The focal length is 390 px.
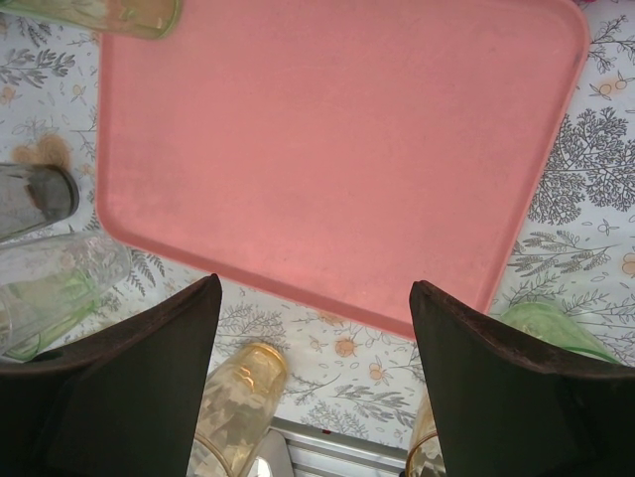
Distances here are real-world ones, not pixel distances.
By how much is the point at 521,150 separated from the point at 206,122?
0.847 ft

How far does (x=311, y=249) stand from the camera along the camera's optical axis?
0.349 metres

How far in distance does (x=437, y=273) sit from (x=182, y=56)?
0.287 m

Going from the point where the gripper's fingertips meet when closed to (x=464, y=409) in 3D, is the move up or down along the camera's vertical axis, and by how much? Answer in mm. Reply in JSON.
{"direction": "down", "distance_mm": 23}

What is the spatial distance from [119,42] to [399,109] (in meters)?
0.258

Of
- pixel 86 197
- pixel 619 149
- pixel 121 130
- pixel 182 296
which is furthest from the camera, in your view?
pixel 86 197

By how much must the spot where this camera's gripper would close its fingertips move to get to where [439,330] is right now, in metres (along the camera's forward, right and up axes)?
(-0.036, 0.037, -0.008)

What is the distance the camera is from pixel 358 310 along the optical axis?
1.152 ft

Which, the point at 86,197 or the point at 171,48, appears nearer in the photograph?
the point at 171,48

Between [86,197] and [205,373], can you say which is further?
[86,197]

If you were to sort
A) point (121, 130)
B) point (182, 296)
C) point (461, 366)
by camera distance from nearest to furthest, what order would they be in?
point (461, 366), point (182, 296), point (121, 130)

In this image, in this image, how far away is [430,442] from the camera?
0.266 metres

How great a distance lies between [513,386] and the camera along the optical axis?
0.071 metres

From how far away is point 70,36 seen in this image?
0.364 m

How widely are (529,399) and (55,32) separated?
47.2cm

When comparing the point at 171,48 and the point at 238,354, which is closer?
the point at 171,48

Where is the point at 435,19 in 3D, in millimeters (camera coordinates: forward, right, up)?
(277, 83, 156)

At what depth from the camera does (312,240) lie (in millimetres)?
347

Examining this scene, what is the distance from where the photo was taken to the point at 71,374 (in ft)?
0.200

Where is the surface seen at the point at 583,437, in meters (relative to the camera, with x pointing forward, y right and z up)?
(0.057, 0.039, -0.030)

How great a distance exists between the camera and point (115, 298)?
0.433 meters

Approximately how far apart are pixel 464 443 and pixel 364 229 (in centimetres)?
24.3

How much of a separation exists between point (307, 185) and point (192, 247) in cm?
13.5

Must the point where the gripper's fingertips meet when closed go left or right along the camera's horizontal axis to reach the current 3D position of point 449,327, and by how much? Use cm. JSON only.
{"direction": "right", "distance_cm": 3.7}

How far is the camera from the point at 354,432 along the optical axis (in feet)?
1.283

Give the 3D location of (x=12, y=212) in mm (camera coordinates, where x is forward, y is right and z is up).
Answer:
(338, -269, 22)

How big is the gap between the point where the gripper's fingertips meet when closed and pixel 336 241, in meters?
0.193
